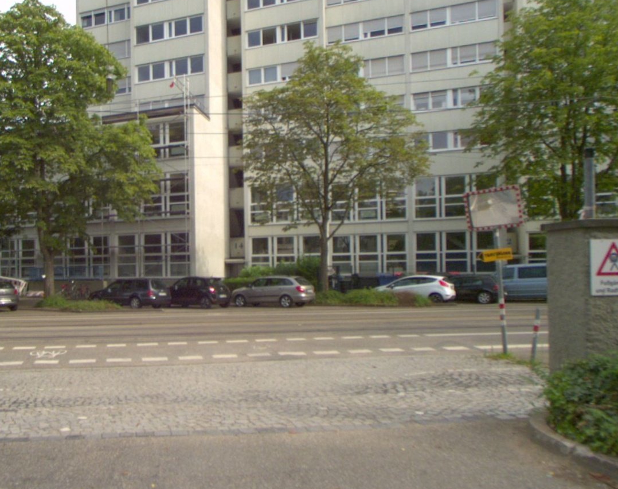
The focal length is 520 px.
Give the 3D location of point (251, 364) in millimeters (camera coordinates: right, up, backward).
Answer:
(-1180, -2341, -10191)

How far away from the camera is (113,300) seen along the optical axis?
2293cm

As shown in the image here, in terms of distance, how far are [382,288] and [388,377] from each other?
18516mm

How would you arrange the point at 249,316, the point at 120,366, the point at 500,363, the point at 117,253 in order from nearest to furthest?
1. the point at 120,366
2. the point at 500,363
3. the point at 249,316
4. the point at 117,253

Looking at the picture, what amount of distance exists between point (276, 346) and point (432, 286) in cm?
1601

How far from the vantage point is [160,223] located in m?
31.0

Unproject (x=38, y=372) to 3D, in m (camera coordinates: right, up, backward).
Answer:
(-5.05, -2.40, -8.76)

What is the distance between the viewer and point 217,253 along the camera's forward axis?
1404 inches

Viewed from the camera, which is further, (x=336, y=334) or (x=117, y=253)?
(x=117, y=253)

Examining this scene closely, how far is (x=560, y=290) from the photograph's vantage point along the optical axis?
5.87m

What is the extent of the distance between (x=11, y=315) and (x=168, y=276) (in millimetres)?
11859

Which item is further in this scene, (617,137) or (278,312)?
(617,137)

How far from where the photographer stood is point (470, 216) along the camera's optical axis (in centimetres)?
1050

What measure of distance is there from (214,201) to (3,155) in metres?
15.9

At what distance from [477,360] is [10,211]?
22.3 m

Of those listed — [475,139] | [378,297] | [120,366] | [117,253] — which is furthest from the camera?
[475,139]

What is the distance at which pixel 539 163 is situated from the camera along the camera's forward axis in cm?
3413

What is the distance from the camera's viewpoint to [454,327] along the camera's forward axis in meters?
16.5

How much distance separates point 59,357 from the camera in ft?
33.1

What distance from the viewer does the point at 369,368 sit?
9880 millimetres

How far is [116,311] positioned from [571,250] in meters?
18.4

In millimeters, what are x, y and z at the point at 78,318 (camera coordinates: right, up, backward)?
(-8960, -2855, -18664)

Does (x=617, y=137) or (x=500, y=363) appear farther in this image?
(x=617, y=137)
